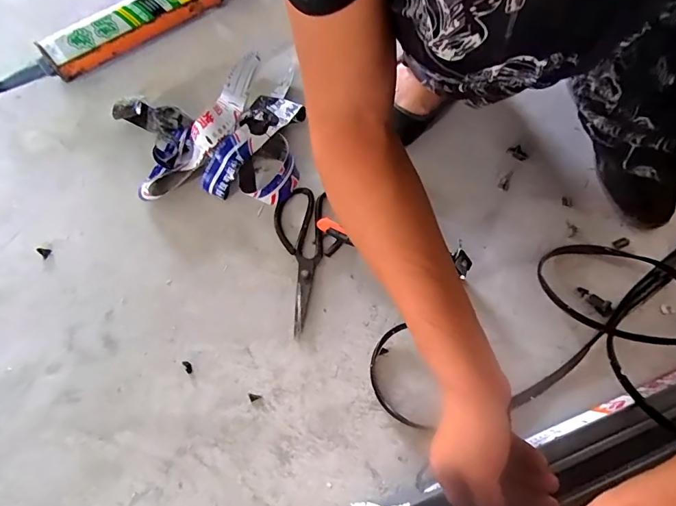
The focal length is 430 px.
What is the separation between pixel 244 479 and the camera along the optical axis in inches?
15.80

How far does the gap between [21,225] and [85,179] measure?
0.086 m

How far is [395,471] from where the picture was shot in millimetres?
410

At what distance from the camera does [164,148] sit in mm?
529

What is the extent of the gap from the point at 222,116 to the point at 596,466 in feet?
1.705

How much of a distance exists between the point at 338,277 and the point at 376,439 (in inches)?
6.84

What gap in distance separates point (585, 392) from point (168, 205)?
19.89 inches

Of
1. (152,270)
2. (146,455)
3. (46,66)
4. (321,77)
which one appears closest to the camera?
(321,77)

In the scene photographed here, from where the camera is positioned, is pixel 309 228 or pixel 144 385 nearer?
pixel 144 385

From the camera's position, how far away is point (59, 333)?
44.3 cm

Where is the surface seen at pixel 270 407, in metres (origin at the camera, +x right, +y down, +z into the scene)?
(-0.068, 0.156, 0.427)

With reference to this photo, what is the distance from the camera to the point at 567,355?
462mm

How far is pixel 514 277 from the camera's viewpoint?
0.491 m

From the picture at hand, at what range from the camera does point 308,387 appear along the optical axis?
437 millimetres

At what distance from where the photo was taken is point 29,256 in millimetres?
475

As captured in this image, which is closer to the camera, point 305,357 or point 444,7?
point 444,7

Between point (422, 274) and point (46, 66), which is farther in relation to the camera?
point (46, 66)

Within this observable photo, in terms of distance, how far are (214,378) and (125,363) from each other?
0.297ft

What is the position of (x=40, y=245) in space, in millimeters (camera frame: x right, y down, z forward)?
(-331, -8, 474)

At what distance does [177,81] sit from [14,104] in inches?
7.86

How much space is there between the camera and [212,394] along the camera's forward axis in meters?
0.430

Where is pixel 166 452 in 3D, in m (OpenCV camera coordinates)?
(-0.164, 0.191, 0.406)

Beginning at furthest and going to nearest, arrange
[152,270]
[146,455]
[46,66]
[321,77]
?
[46,66] → [152,270] → [146,455] → [321,77]
